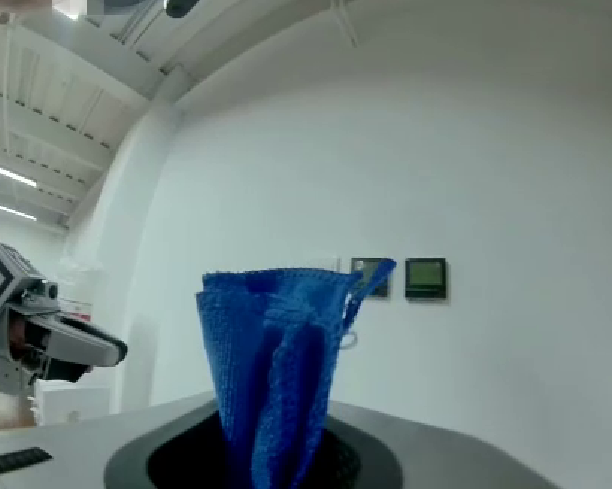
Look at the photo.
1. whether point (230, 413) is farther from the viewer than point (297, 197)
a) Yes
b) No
b
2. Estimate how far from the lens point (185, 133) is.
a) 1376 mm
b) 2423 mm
a
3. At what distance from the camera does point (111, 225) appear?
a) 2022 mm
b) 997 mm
b
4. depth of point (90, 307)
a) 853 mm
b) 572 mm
a
